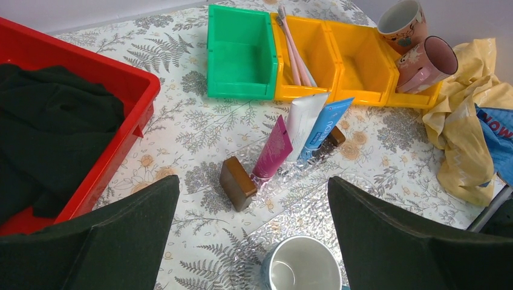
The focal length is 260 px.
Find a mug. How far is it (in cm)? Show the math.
Pixel: (428, 63)
Endpoints: (399, 78), (452, 49)
Span in the image = √((452 − 399)² + (78 − 49)²) = 60 px
Physical span ≈ 11.4 cm
Depth = focal length × physical span / span in the image = 260 × 11.4 / 60 = 49.4 cm
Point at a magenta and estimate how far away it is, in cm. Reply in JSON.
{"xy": [276, 150], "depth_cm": 30.4}
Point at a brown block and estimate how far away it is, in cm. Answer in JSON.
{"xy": [238, 184], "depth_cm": 33.7}
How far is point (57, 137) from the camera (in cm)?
32.2
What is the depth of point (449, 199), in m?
0.491
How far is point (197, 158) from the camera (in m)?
0.423
